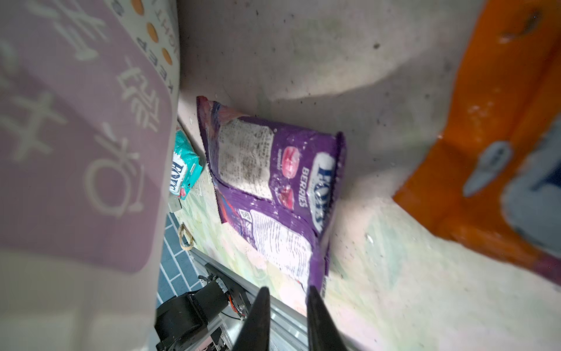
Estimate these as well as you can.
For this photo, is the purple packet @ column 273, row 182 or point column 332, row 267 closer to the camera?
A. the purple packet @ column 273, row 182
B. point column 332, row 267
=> A. the purple packet @ column 273, row 182
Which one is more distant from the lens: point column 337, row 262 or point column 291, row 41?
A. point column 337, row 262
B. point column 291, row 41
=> A. point column 337, row 262
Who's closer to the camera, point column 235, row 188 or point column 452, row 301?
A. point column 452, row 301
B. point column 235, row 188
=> A. point column 452, row 301
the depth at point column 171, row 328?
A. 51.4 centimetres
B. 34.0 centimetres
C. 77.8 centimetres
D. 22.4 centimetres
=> B. 34.0 centimetres
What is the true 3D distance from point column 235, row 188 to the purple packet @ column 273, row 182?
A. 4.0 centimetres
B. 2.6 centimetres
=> A. 4.0 centimetres
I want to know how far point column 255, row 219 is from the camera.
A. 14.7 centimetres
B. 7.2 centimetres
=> A. 14.7 centimetres
